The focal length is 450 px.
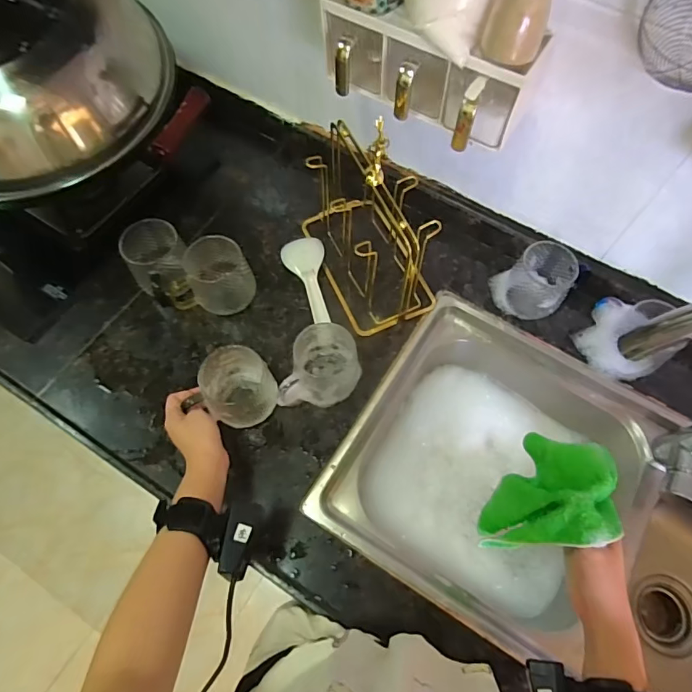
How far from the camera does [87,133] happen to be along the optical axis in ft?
2.093

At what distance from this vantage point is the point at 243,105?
2.745 feet

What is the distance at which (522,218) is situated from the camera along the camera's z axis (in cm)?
69.1

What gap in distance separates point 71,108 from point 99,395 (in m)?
0.380

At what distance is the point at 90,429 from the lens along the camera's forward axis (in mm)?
611

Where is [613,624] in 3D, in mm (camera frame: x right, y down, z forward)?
(237, 247, 386)

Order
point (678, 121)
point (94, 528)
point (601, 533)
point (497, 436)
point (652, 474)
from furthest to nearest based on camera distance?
point (94, 528) → point (497, 436) → point (652, 474) → point (678, 121) → point (601, 533)

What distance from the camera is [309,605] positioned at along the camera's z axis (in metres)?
0.522

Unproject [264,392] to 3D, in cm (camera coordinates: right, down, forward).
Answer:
(-10.0, 5.9, 56.6)

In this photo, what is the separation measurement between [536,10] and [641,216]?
0.300 meters

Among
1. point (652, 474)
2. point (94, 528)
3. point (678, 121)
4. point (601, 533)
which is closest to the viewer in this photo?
point (601, 533)

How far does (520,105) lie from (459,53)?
0.455 ft

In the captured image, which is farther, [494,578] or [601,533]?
[494,578]

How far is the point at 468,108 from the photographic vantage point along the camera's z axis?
48.6 centimetres

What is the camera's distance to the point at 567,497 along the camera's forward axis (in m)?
0.413

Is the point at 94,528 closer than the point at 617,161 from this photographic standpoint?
No

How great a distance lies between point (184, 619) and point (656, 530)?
0.761 m

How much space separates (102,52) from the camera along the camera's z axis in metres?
0.609

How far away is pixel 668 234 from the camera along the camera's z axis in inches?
22.84

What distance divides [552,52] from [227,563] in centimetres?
63.1

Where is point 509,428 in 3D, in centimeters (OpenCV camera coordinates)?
(27.2, 13.7, 73.7)

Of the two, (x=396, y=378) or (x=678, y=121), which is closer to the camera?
(x=678, y=121)

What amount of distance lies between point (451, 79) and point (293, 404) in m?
0.427
